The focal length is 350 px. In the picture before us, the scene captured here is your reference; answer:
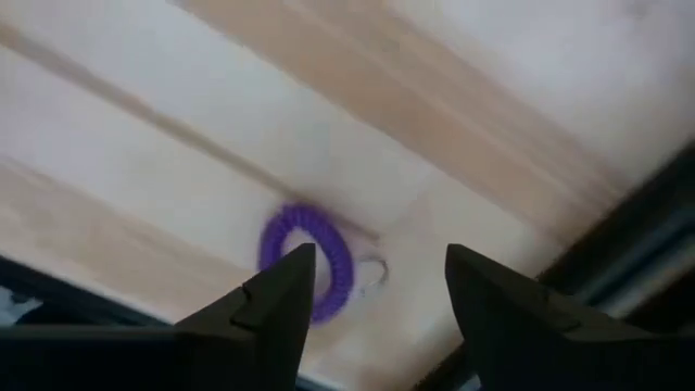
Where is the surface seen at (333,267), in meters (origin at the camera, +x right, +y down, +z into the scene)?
(-0.006, 0.031, 0.155)

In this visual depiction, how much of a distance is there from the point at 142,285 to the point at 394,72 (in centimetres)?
15.2

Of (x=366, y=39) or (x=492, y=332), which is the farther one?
(x=366, y=39)

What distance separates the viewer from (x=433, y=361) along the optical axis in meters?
0.19

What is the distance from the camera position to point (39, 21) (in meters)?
0.12

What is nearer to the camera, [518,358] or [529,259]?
[518,358]

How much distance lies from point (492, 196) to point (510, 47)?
57 millimetres

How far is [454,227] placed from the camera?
15.2cm

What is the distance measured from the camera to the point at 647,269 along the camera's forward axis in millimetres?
139

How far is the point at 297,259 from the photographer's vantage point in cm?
9.3

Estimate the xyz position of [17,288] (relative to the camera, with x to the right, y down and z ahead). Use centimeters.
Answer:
(-16.0, 4.4, 17.0)

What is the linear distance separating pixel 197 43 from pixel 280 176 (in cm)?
5.5

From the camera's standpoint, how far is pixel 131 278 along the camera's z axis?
168 mm

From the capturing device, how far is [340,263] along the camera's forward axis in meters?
0.15

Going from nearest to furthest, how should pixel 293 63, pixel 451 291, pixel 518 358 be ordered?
pixel 518 358 → pixel 451 291 → pixel 293 63

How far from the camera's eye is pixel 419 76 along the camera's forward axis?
123 mm

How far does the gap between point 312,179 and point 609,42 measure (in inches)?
4.49

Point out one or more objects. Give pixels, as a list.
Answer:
- purple band [341,266]
